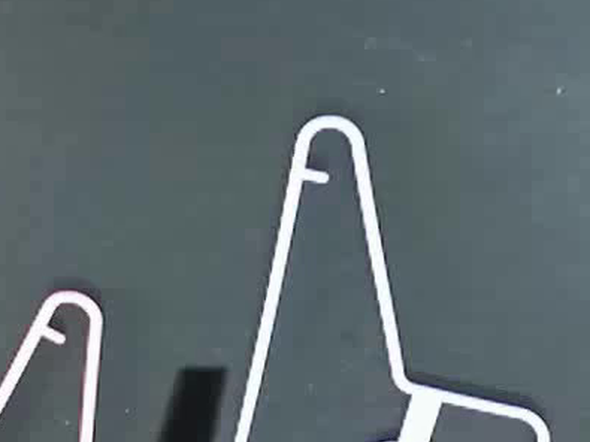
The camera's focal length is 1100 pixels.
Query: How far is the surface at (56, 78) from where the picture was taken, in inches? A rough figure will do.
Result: 25
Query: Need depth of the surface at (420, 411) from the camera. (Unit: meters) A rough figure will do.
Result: 0.72
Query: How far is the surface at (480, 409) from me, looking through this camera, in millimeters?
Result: 711
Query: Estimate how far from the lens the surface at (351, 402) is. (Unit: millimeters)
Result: 718
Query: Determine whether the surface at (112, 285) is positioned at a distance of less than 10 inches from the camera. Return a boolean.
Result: False
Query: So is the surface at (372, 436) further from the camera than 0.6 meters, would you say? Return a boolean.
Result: True
